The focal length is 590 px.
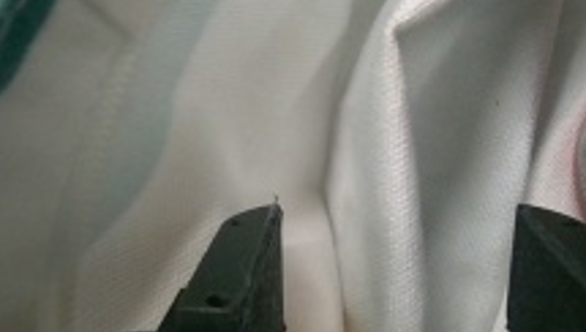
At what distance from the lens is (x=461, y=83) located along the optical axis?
0.421ft

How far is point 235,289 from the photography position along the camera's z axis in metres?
0.075

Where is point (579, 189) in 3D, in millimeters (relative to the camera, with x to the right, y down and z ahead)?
(66, 5, 133)

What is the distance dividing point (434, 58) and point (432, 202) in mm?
31

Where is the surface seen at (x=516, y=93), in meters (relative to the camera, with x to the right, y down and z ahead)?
(0.050, -0.016, 0.132)

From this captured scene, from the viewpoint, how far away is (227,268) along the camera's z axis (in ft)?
0.267

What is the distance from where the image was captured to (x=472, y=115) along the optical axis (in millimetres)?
131

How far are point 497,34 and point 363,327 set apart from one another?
0.230 feet

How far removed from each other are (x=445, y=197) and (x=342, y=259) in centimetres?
2.7

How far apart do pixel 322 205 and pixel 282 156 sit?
16 millimetres

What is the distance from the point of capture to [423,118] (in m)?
0.127

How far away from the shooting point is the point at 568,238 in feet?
0.276

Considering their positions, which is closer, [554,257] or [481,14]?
[554,257]

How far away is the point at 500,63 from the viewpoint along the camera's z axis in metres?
0.130

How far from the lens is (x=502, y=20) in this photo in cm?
12.8
